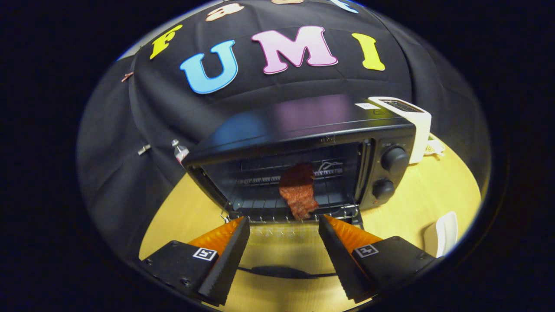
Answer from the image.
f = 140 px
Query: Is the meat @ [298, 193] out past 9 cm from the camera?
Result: Yes
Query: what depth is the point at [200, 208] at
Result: About 33.6 cm
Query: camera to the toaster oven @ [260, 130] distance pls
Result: About 17.4 cm
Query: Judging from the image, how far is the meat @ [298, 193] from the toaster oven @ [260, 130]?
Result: About 11.5 cm
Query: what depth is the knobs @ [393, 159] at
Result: About 12.1 cm
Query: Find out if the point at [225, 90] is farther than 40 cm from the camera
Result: Yes
